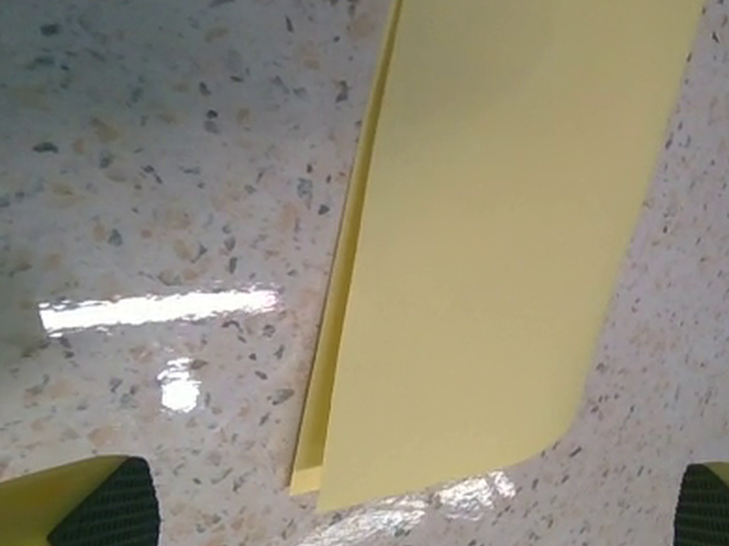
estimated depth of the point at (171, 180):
4.5 inches.
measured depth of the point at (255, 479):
5.8 inches.
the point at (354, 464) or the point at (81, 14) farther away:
The point at (354, 464).
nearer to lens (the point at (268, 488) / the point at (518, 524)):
The point at (268, 488).
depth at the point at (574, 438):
8.6 inches.
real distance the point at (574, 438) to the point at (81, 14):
7.0 inches.
